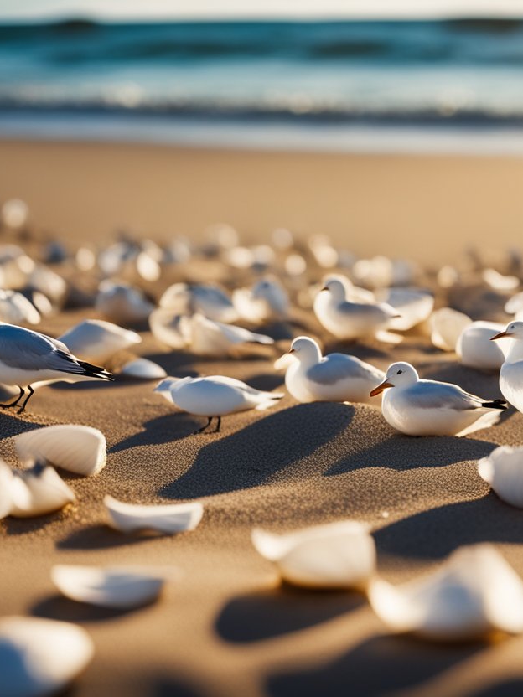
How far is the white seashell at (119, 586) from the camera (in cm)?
213.1
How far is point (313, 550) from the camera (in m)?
2.133
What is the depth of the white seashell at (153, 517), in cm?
252.9
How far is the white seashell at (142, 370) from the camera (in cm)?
417.6
